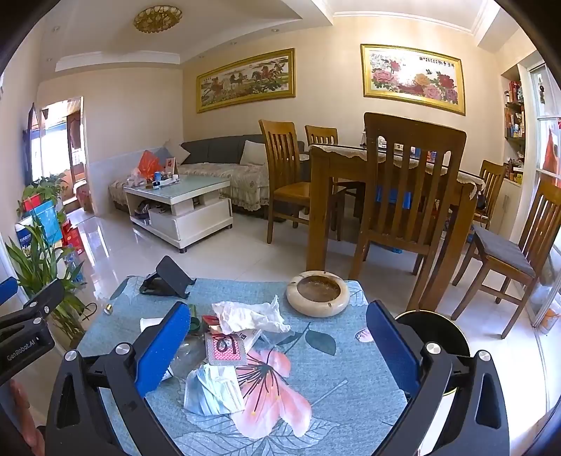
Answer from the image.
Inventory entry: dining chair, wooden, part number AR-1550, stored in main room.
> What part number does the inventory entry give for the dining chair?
The part number given for the dining chair is AR-1550.
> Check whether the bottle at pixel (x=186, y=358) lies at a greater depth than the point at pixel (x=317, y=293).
no
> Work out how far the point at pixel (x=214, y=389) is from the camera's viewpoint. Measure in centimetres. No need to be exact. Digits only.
25
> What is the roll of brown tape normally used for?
It is normally used for sealing boxes and packages.
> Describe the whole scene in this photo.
A gripper with blue-edged black fingers is held over a blue surface with a pink flower pattern, where a small pile of mixed items lies. Behind it is a bright living area with a tall wooden table and chairs, a low white table and a sofa. The floor is pale and shiny, and plants stand by the left side.
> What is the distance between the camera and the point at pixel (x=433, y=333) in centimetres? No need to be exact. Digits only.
42
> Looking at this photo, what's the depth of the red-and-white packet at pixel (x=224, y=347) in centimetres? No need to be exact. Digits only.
31
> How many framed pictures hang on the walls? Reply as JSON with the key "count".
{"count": 2}
